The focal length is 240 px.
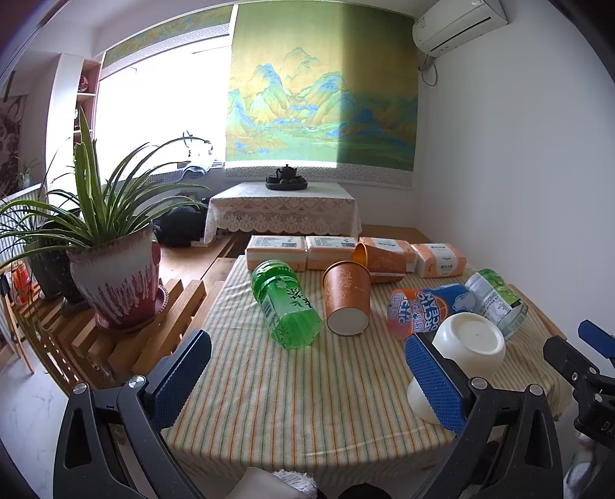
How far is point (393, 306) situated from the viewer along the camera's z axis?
0.294 meters

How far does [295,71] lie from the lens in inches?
52.22

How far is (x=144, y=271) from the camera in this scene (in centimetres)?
27.1

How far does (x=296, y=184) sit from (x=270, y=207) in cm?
26.5

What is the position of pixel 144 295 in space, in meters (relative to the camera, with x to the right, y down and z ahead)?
(-0.241, 0.050, 0.283)

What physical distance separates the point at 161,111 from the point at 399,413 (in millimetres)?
2796

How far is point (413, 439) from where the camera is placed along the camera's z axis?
15.9cm

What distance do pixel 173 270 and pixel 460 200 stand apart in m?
1.684

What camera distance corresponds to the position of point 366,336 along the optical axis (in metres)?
0.297

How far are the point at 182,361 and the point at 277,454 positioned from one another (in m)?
0.146

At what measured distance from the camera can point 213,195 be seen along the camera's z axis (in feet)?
5.643

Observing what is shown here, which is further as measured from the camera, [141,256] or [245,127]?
[245,127]

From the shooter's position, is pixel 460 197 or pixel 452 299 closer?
pixel 452 299

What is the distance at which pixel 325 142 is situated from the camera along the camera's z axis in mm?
1587

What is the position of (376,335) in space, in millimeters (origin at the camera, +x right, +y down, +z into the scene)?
(90, 99, 299)

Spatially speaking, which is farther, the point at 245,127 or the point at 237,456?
the point at 245,127

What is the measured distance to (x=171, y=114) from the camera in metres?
1.749
